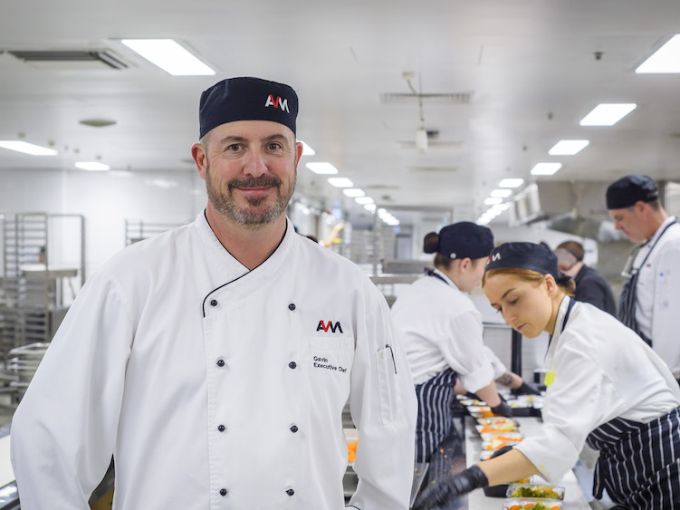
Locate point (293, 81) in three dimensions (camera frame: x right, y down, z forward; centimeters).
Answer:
(-33, -127, 535)

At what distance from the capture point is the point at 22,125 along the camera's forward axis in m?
7.43

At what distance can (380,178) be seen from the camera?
482 inches

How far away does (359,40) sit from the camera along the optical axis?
168 inches

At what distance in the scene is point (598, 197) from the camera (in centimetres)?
1198

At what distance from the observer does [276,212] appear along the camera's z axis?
1.46 metres

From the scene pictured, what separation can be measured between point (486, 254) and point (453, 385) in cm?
58

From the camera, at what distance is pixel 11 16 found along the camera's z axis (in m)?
3.89

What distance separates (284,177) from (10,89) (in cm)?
506

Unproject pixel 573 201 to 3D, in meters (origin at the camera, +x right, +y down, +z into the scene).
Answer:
(3.92, -0.90, 11.99)

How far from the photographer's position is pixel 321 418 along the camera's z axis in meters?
1.45

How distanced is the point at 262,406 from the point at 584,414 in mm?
962

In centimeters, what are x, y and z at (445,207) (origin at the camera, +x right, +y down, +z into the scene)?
(72, -32, 496)

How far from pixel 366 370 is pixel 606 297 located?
288cm

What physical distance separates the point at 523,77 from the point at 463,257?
2.56m

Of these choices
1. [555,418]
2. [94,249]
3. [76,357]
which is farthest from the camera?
[94,249]

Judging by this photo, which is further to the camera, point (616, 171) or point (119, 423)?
point (616, 171)

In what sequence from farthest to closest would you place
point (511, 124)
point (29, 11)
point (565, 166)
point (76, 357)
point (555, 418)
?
point (565, 166) → point (511, 124) → point (29, 11) → point (555, 418) → point (76, 357)

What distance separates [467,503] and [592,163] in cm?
849

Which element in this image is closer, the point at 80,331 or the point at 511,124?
the point at 80,331

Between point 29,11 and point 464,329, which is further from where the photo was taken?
point 29,11

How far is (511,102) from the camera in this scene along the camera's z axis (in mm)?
5982

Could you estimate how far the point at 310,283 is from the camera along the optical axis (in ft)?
5.01
